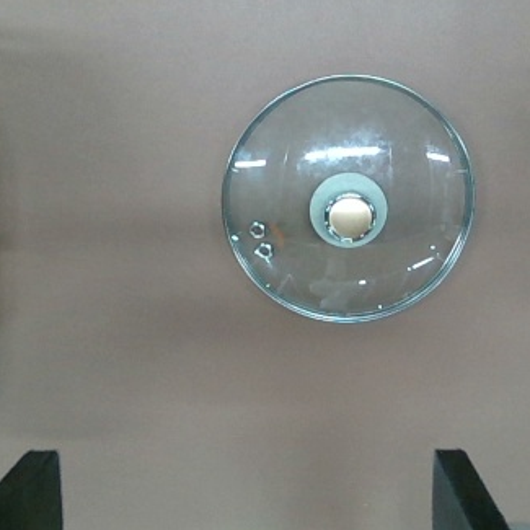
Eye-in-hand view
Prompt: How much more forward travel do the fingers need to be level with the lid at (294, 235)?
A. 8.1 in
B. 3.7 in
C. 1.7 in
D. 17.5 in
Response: D.

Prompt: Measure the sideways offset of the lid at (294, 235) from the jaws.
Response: right 0.6 in

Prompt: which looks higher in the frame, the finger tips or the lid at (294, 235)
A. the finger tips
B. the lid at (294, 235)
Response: B.

